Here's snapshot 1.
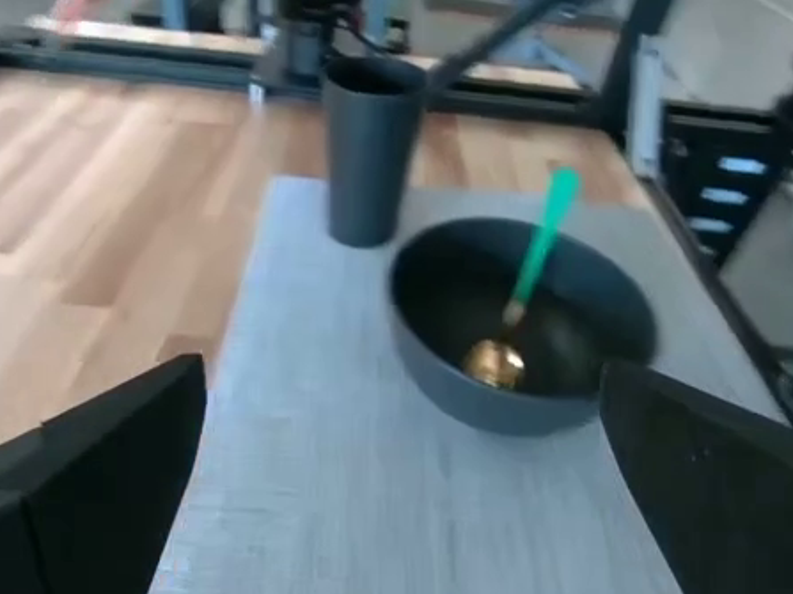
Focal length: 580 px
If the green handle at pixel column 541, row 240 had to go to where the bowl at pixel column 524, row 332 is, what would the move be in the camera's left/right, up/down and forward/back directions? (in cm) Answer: 0.6 cm to the left, 5.9 cm down and 1.7 cm forward
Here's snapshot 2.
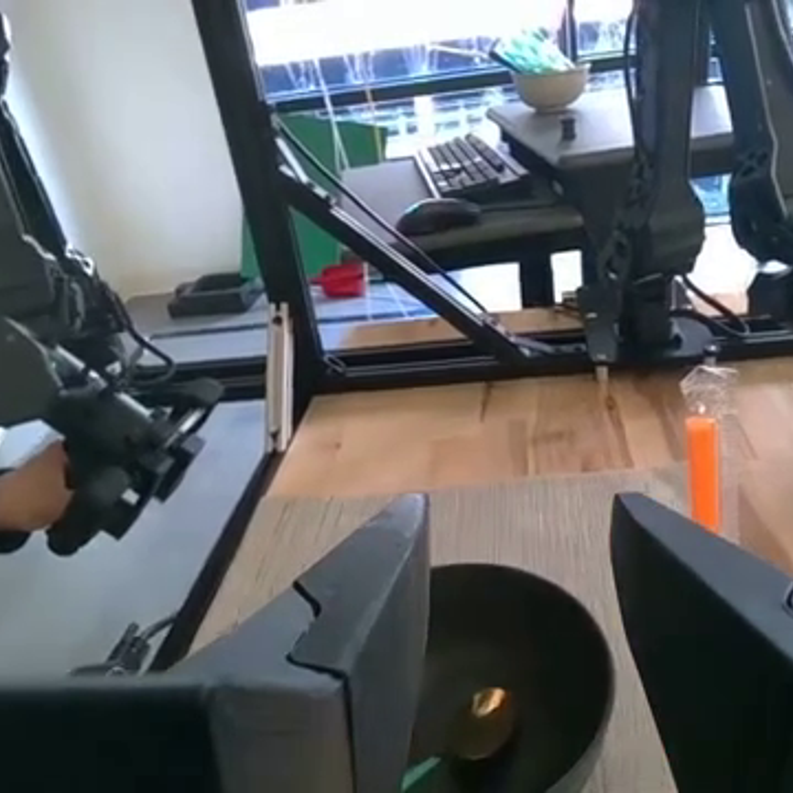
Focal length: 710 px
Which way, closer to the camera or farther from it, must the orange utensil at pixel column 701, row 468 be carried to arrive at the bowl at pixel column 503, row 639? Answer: Farther
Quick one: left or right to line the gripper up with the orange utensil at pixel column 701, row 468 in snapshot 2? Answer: Right
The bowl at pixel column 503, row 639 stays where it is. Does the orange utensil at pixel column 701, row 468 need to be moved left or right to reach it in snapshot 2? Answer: Left
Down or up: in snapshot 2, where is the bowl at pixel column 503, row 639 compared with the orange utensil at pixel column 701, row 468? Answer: Down
